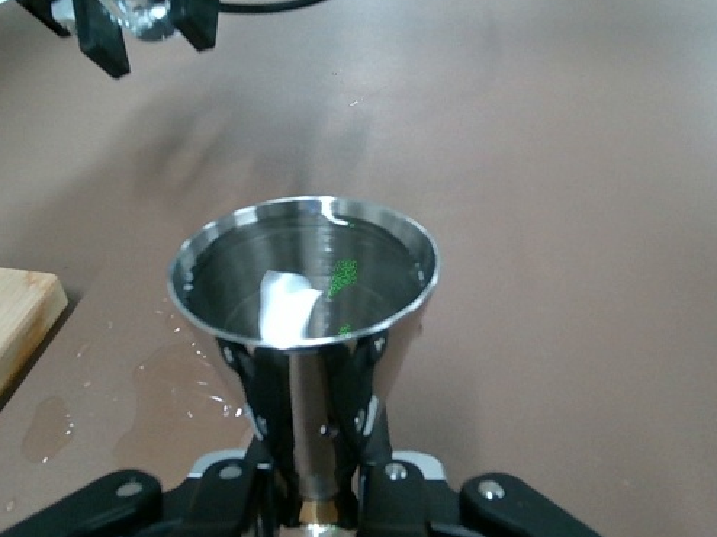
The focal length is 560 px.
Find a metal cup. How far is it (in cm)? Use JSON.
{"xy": [309, 289], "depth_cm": 11.9}
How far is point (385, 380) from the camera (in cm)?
9.6
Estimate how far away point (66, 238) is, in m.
0.293
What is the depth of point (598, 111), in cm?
43.2
